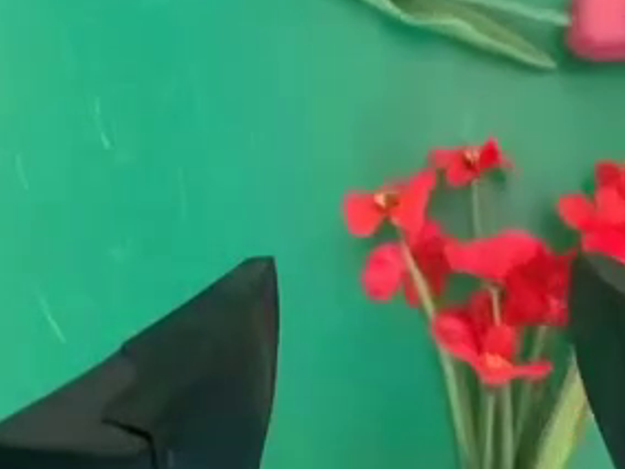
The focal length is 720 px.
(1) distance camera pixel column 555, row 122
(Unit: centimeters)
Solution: 27.2
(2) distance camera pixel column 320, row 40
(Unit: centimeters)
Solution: 28.6
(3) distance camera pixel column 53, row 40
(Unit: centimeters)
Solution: 29.9
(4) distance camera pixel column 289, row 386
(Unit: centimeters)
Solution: 27.5
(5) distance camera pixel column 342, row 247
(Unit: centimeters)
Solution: 27.7
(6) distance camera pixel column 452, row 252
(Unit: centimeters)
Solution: 24.8
